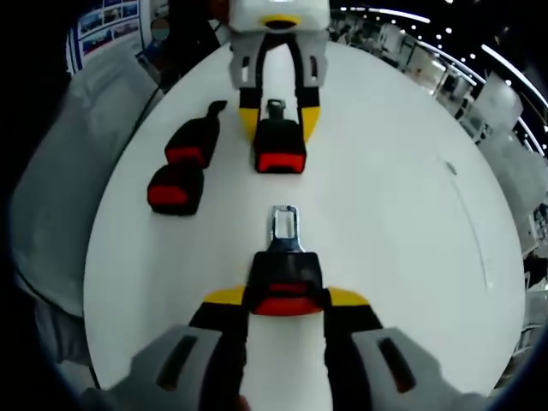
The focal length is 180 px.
Prompt: What distance separates pixel column 392, row 115 from pixel column 382, row 101? (Unit: millimeters) Roughly is fine.
Response: 67 millimetres

Prompt: When you look at this picture and think about how far things are from the camera, which would you say is nearer, pixel column 427, row 215 or pixel column 304, row 281?
Response: pixel column 304, row 281

Prompt: which is deeper pixel column 392, row 115 or pixel column 423, row 193
Response: pixel column 392, row 115

Prompt: From pixel column 304, row 281, how far is pixel column 306, row 295? (Unit: millimeters) Roughly is fine.
Response: 10 millimetres

Prompt: Distance of pixel column 427, row 215 relative to pixel column 423, row 193? (Unit: millimeters) Roughly is fine.
Response: 38 millimetres

Prompt: Which sits in front relative to the camera, pixel column 382, row 101 or pixel column 255, row 68?
Response: pixel column 255, row 68

